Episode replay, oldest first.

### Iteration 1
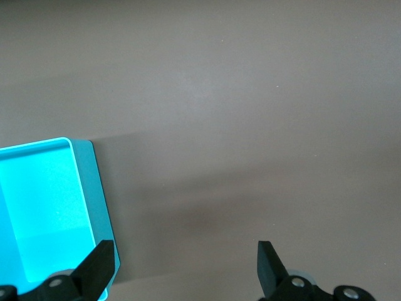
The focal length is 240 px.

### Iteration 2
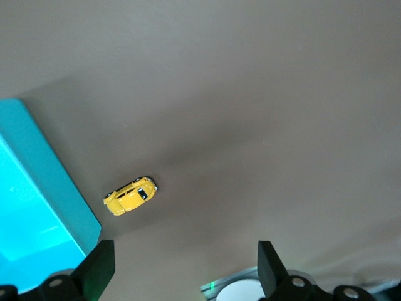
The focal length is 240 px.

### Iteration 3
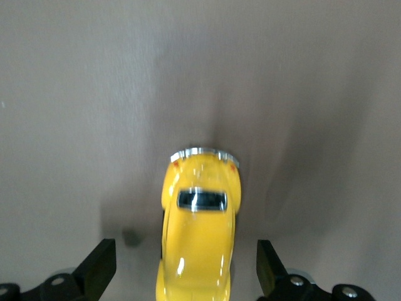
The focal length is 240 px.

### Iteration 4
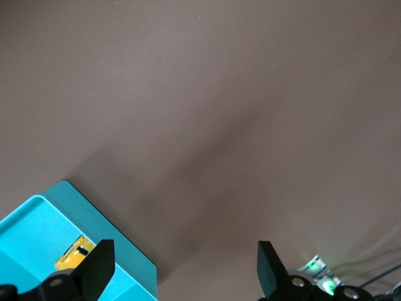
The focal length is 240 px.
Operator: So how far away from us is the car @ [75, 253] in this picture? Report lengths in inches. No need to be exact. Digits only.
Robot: 20
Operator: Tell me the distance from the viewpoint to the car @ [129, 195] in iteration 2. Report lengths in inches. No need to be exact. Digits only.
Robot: 17
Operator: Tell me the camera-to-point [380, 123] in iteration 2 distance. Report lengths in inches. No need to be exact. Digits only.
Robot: 19
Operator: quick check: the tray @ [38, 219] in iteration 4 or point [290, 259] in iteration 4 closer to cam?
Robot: tray @ [38, 219] in iteration 4
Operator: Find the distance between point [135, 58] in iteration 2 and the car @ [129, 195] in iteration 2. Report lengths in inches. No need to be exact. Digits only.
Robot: 9
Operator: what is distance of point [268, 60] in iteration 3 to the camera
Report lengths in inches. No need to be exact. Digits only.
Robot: 5
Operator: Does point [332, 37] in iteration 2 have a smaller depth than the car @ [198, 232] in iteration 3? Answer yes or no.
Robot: No
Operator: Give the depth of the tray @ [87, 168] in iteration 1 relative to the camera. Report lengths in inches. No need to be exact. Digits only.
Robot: 19
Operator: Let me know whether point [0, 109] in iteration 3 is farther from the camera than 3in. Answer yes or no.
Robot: Yes
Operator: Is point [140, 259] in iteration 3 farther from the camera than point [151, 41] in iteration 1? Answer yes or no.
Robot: No
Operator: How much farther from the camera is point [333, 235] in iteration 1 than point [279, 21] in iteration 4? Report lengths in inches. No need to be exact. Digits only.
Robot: 3
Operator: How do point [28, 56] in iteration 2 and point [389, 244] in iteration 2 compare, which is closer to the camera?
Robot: point [28, 56] in iteration 2
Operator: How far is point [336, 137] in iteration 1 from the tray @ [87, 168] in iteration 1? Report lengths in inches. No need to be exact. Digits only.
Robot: 21
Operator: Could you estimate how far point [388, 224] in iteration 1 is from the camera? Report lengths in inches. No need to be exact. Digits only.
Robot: 21
